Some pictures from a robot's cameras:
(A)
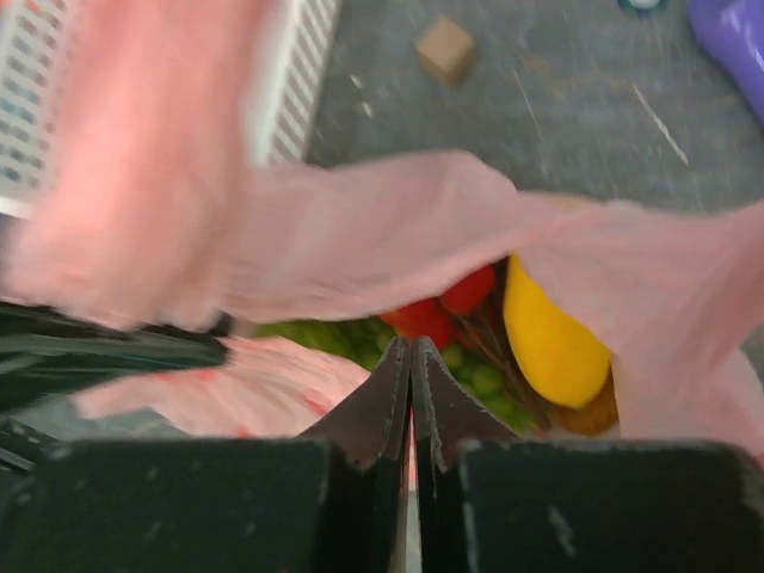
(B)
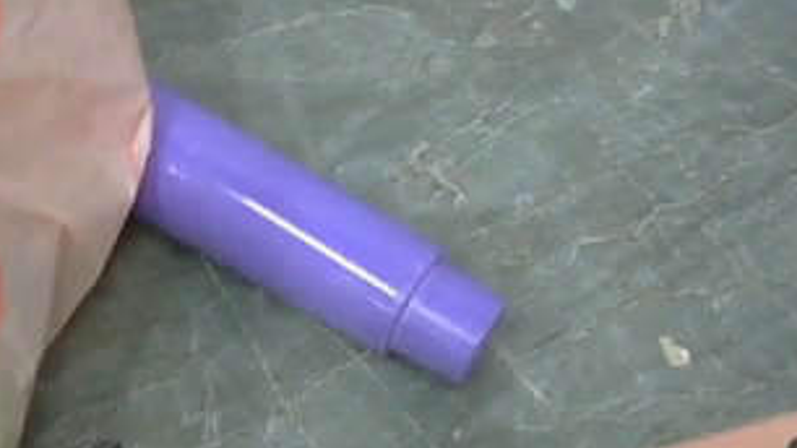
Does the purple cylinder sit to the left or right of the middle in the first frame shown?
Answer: Right
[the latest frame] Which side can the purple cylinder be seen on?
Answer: Left
